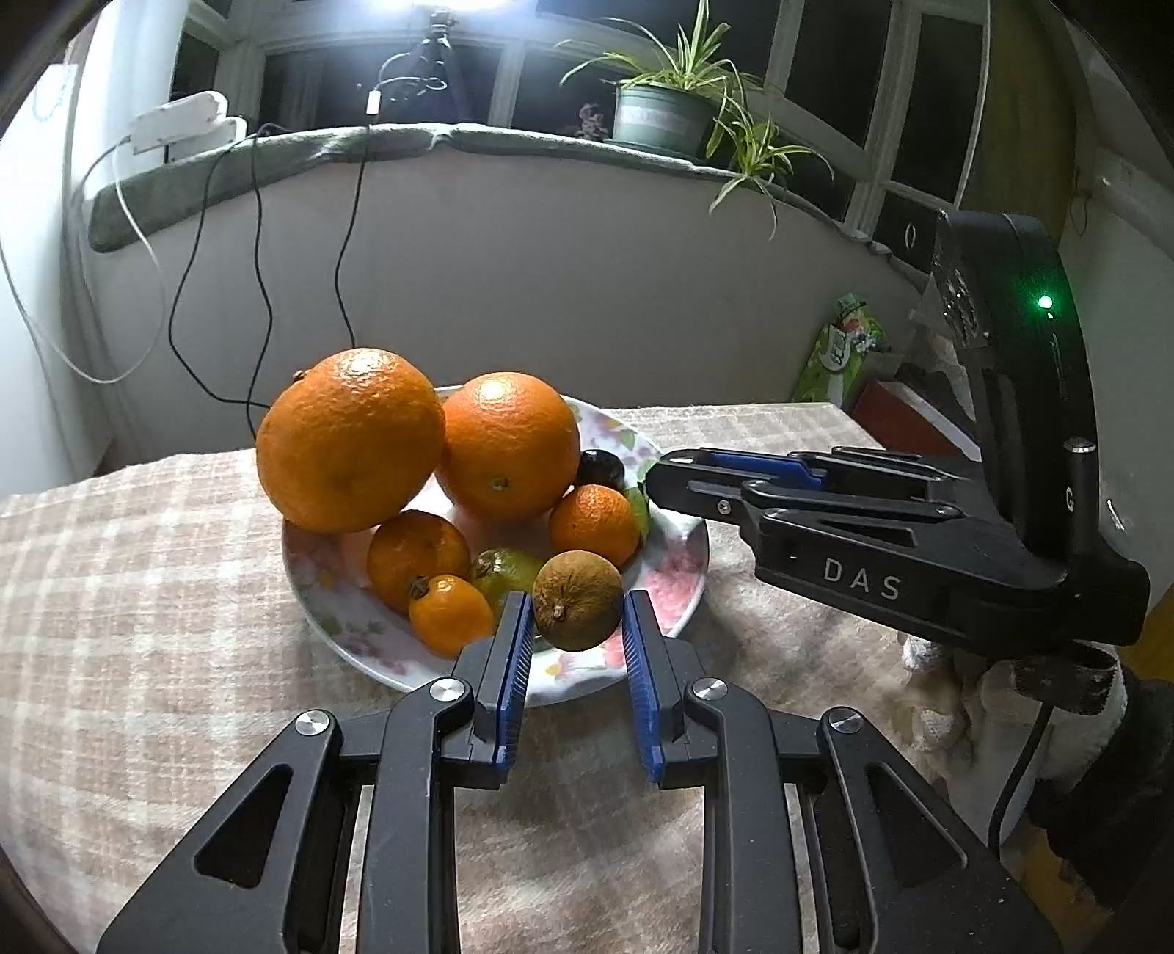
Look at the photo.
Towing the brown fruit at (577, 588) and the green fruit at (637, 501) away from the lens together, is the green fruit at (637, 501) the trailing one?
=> no
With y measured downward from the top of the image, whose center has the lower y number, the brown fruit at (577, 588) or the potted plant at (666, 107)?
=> the potted plant
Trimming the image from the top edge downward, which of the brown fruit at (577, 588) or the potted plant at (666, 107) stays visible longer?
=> the brown fruit
